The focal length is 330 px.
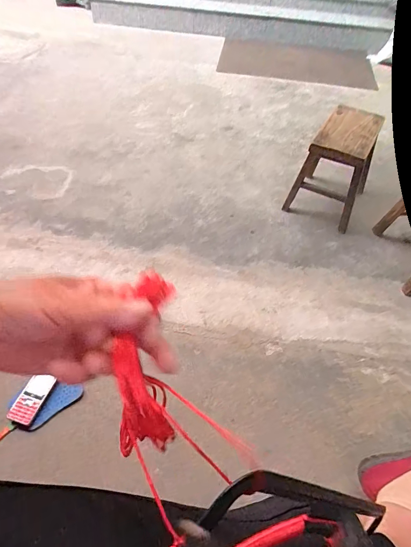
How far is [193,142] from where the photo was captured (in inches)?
63.42

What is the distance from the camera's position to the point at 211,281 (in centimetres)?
106.3

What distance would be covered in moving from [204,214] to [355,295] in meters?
0.597

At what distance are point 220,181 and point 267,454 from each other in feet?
3.489

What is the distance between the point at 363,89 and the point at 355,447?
6.974 ft

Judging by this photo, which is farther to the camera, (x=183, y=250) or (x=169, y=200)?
(x=169, y=200)

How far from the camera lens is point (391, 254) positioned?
1.159m

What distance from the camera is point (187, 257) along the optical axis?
114.4 centimetres

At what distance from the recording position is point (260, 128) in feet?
5.713

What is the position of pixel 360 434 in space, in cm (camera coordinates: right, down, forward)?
(34.0, 35.4, 73.4)

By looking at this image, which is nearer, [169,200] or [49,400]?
[49,400]

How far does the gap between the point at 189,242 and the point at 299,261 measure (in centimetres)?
39.0

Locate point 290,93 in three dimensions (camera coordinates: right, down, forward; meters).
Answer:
(0.510, -1.086, 2.009)

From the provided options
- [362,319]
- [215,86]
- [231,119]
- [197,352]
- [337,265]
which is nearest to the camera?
[197,352]

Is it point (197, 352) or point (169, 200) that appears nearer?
point (197, 352)

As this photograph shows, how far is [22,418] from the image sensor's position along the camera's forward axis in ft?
2.344

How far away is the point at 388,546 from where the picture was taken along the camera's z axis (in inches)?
15.33

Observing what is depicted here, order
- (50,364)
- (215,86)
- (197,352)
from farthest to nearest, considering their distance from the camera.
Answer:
(215,86)
(197,352)
(50,364)

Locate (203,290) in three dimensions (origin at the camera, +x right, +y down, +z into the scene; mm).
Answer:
(-6, 54, 1025)

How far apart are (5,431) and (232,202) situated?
1.044 metres

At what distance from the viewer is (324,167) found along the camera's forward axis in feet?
4.730

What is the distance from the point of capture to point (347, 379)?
82.7cm

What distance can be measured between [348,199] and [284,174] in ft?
1.314
